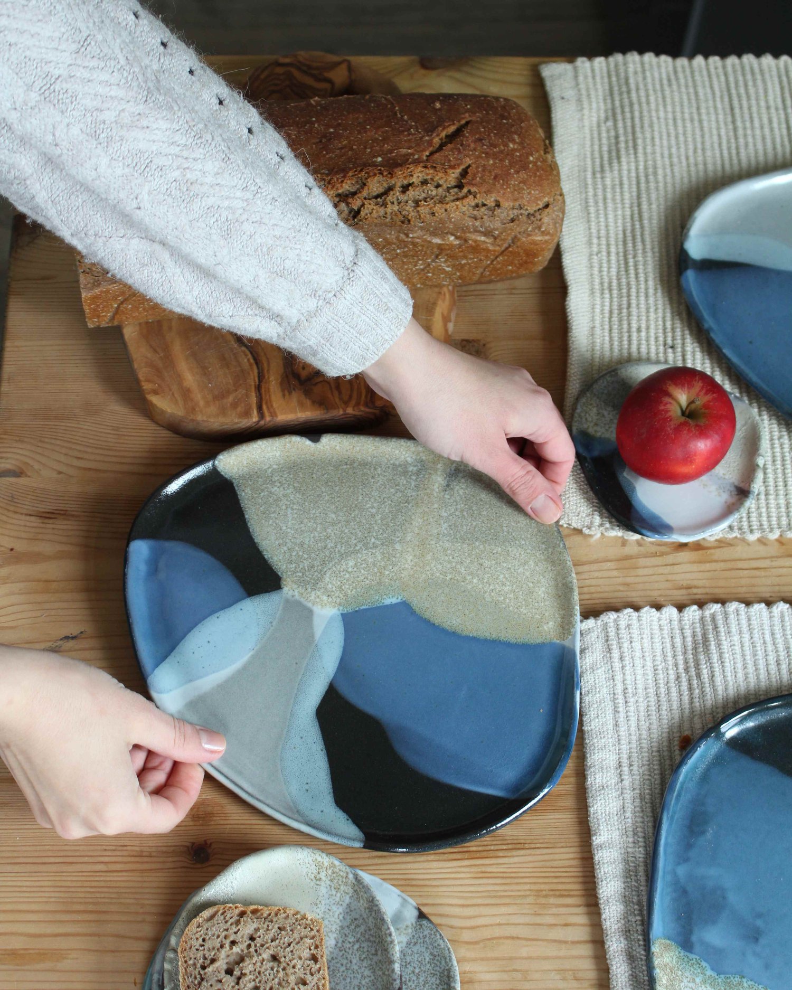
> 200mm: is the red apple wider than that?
Nope
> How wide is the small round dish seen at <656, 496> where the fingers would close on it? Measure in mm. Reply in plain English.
Around 118mm, I'd say.
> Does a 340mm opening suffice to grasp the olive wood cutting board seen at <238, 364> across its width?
Yep
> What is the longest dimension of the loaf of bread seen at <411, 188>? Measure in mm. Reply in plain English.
Looks like 290mm.
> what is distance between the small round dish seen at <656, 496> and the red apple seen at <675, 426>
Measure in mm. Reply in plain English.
About 54mm apart.
